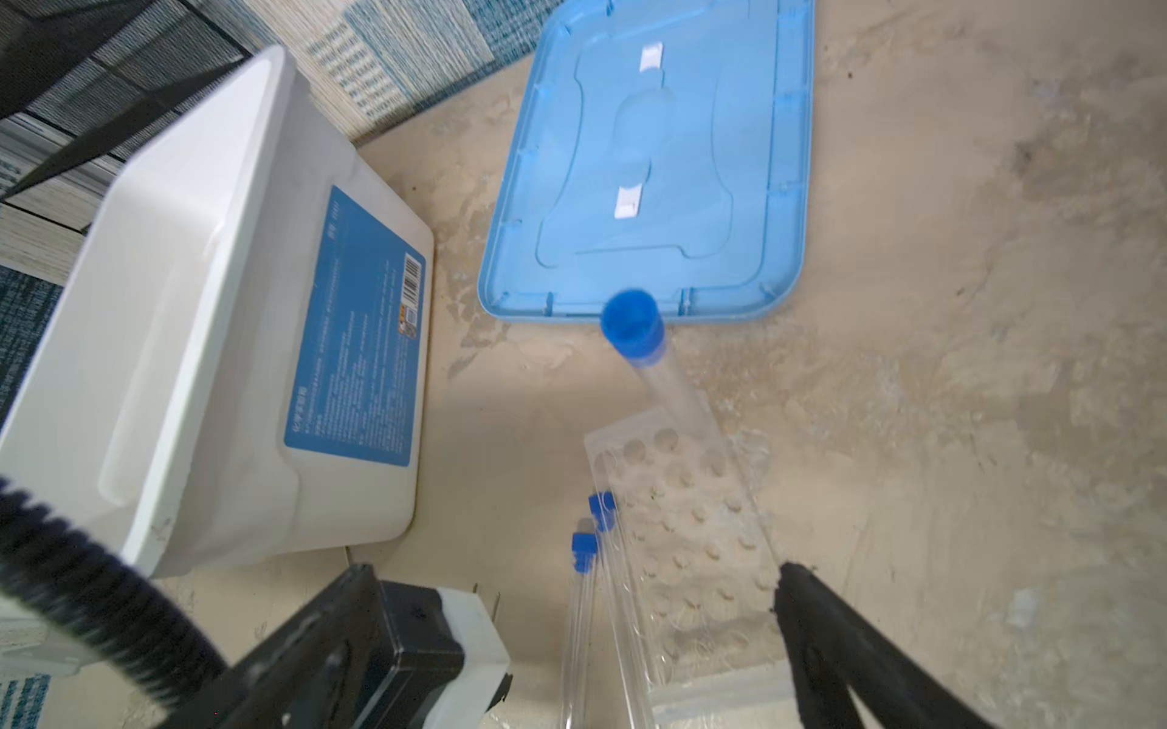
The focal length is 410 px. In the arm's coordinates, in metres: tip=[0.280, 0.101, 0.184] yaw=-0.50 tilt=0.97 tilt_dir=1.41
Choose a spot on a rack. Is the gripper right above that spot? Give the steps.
Rack: at (688, 554)
Where the gripper would land: (700, 571)
Offset right in the picture ≈ -0.006 m
Offset up in the picture ≈ 0.008 m
Picture right, in the arm's axes = (cos(yaw), sin(yaw)) = (cos(-0.50), sin(-0.50)) = (0.878, -0.479)
Picture up, in the arm's axes = (-sin(yaw), cos(yaw)) = (0.479, 0.878)
Move = offset right × picture right + offset up × picture up = -0.006 × (0.878, -0.479) + 0.008 × (0.479, 0.878) = (-0.001, 0.010) m
Goal = tip + move = (0.280, 0.101) + (-0.001, 0.010) = (0.279, 0.111) m
Length of the move = √((-0.001)² + 0.010²) = 0.010 m
Lined up (within 0.02 m)? 0.010 < 0.02, so yes
